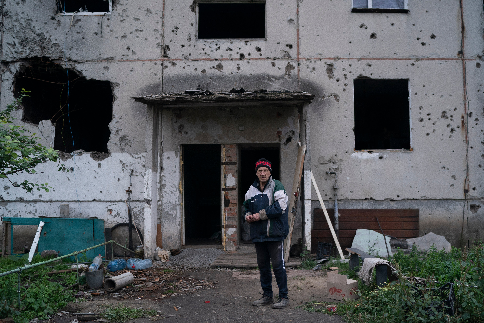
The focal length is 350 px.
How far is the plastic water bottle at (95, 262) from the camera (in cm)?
575.4
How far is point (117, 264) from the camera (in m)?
6.625
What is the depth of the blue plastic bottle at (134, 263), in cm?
686.3
